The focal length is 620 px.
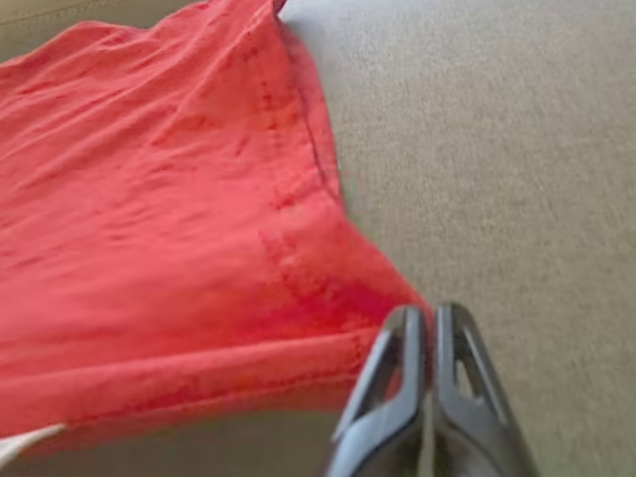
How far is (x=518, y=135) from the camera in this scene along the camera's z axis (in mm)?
223

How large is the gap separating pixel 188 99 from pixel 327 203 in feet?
0.32

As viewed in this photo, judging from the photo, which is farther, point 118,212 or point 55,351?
point 118,212

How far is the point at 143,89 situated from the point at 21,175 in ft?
0.20

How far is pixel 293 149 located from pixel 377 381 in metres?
0.16

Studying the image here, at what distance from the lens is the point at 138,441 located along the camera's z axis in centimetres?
18.3

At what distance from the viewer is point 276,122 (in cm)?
24.9

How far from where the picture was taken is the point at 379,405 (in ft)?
0.27

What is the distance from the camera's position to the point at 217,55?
0.29 m

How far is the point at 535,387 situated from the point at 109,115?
0.21m

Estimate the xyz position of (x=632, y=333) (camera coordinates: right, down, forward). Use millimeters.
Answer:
(86, 26, 158)

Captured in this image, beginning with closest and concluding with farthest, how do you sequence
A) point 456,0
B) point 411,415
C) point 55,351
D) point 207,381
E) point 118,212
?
point 411,415 < point 207,381 < point 55,351 < point 118,212 < point 456,0

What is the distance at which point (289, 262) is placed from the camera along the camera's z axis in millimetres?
185

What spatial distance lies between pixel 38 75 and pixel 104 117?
82 millimetres

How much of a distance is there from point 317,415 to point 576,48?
7.46 inches

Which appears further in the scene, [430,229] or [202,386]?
[430,229]

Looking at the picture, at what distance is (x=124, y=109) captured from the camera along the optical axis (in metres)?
0.28

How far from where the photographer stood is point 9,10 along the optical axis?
24.64 inches

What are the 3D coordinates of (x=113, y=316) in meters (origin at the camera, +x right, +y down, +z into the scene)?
(-0.059, 0.023, 0.192)

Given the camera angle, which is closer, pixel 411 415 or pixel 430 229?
pixel 411 415

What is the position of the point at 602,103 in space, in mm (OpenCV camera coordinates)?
(107, -52, 223)

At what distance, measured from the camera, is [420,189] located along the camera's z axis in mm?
218

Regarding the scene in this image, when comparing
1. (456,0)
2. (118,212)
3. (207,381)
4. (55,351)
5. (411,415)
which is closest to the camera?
(411,415)
